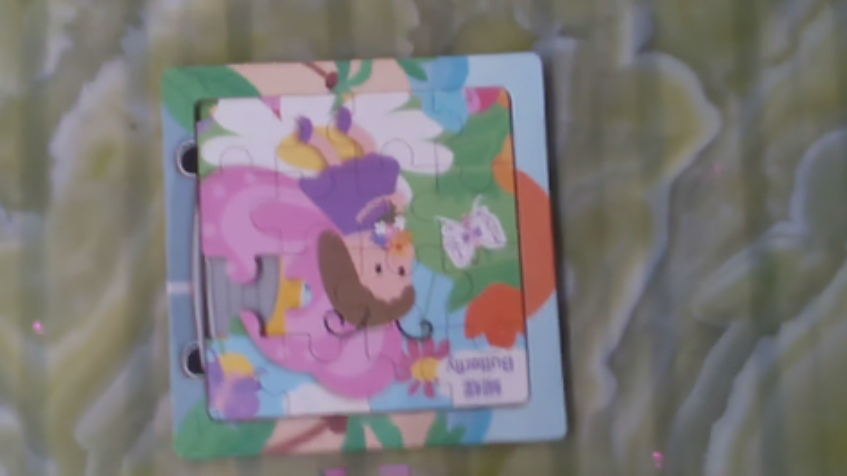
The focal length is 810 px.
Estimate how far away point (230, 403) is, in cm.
30.2
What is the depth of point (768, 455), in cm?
30.7
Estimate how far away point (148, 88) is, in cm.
31.5
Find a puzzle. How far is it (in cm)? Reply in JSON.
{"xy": [361, 245], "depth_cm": 30.5}
